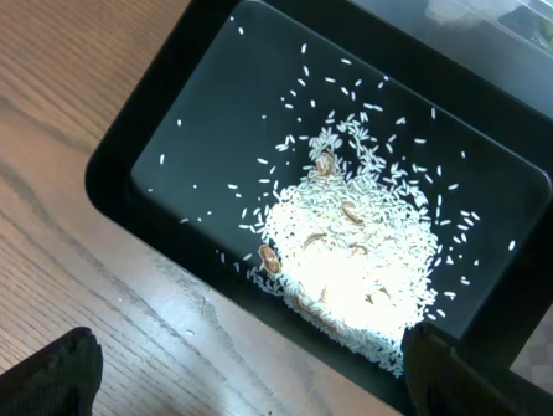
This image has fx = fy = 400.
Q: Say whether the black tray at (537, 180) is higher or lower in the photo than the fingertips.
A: higher
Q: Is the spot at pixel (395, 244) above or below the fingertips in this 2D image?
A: above
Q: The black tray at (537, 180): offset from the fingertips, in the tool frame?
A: 19.2 centimetres to the right; 3.0 centimetres down; 17.3 centimetres forward
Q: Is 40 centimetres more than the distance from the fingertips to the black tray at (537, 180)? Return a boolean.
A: true
